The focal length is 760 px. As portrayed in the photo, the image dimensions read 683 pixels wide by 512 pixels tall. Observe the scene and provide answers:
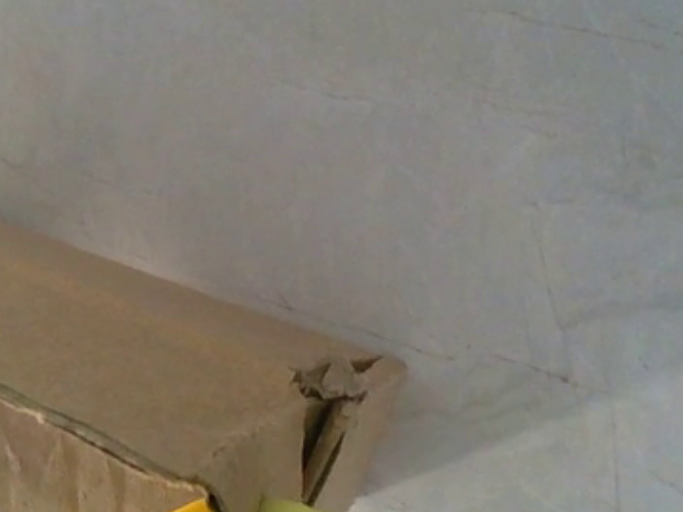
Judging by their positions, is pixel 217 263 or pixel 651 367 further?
pixel 217 263

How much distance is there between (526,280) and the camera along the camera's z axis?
0.849 ft

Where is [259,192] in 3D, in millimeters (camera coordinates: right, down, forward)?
(-31, -24, 286)

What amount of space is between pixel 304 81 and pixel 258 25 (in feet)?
0.103

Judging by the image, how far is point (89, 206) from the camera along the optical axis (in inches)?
11.99

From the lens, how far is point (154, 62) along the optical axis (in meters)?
0.305

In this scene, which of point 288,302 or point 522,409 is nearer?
point 522,409

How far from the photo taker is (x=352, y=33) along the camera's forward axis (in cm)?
28.4

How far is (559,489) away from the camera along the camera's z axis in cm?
24.9

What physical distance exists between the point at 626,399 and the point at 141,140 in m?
0.201

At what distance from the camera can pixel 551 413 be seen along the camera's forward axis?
0.826 feet

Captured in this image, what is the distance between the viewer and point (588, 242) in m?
0.255

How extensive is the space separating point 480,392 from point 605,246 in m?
0.062

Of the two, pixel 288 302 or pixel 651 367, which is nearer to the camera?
pixel 651 367

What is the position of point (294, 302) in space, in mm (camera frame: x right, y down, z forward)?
(-18, 17, 278)

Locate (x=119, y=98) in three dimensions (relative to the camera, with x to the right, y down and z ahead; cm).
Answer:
(-9.3, -6.6, 30.7)

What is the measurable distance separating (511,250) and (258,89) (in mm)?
113

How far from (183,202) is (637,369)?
0.170 meters

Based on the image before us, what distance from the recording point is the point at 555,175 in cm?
26.0

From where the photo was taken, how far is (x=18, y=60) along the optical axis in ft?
1.060

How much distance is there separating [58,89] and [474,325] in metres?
0.200
